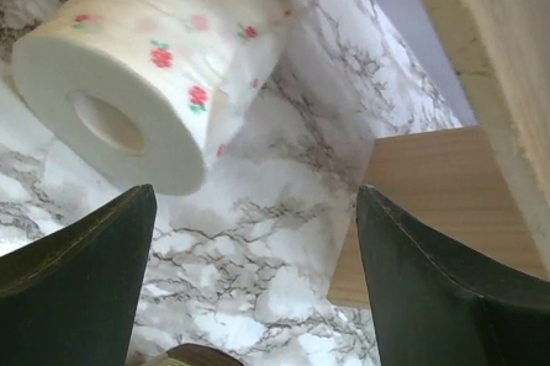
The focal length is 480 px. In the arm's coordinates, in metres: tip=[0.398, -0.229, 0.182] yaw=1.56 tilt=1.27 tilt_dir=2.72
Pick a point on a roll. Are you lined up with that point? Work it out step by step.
Roll: at (143, 73)
Going straight down, the gripper lands at: (15, 215)
Error right in the image ≈ -0.003 m
Error up in the image ≈ 0.053 m
Image right, in the arm's axes = (cos(yaw), sin(yaw)) = (cos(1.56), sin(1.56)) = (0.011, 1.000)
Image up, in the arm's axes = (-sin(yaw), cos(yaw)) = (-1.000, 0.011)
Move = error right · image right + error up · image up = -0.003 · (0.011, 1.000) + 0.053 · (-1.000, 0.011) = (-0.053, -0.002) m
Target = tip + move = (0.398, -0.229) + (-0.053, -0.002) = (0.345, -0.231) m
Length of the move = √((-0.053)² + (-0.002)²) = 0.053 m
Lined up (within 0.02 m)? 0.053 ≥ 0.02, so no
